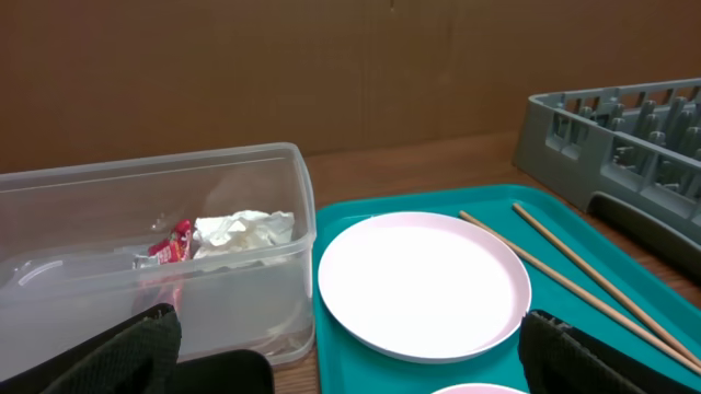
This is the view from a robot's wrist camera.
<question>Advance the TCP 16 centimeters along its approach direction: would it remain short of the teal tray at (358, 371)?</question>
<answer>no</answer>
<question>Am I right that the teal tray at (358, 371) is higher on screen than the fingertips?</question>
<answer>no</answer>
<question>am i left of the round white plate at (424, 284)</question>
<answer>yes</answer>
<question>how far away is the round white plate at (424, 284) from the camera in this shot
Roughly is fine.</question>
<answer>33 centimeters</answer>
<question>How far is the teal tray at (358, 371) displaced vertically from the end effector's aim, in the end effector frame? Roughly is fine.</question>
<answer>down by 16 centimeters</answer>
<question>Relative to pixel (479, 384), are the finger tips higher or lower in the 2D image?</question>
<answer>higher</answer>
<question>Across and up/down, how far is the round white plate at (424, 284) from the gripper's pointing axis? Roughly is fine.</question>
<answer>right by 7 centimeters and down by 15 centimeters</answer>
